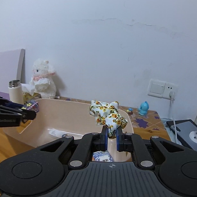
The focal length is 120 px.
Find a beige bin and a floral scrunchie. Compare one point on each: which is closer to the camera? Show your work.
Beige bin: pixel (74, 110), depth ≈ 36.2 cm
Floral scrunchie: pixel (109, 115), depth ≈ 13.7 cm
Compare the depths: 13.7 < 36.2
Closer to the camera: floral scrunchie
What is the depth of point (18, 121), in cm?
12.8
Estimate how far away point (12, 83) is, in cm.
35.6
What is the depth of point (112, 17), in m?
0.497
